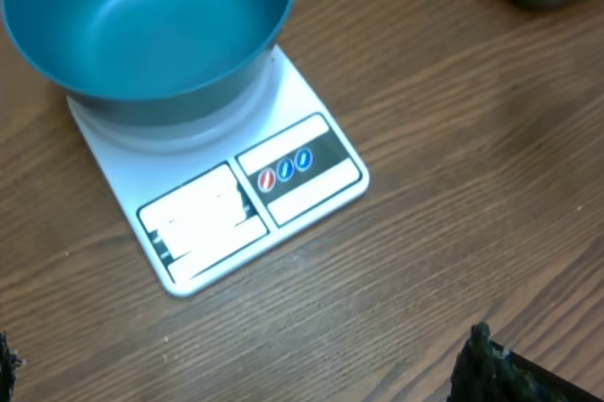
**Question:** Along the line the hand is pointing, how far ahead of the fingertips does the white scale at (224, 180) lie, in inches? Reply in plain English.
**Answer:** About 8.0 inches along the axis.

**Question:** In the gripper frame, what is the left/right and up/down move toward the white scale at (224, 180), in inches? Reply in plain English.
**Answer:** It's 0.4 inches left and 2.1 inches down.

